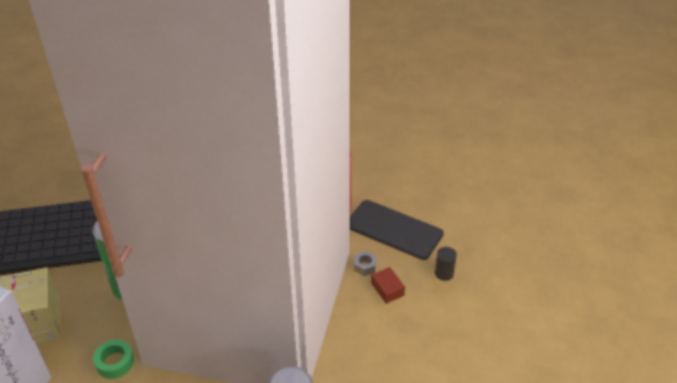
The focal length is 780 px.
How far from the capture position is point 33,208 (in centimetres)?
126.0

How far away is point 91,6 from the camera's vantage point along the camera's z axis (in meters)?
0.669

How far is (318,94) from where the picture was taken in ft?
2.682

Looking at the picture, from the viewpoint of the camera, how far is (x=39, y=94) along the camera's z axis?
1.511 meters

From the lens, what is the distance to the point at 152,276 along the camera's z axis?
0.917 meters

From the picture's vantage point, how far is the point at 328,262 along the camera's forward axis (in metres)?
1.035

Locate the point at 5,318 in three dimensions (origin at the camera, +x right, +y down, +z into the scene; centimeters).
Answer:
(-39.4, 15.0, 93.1)

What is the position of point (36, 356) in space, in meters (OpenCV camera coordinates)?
(-0.386, 0.211, 1.008)

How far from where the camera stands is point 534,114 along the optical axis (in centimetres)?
145.6

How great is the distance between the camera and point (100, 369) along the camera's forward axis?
40.86 inches

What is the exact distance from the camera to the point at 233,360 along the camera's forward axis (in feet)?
3.284
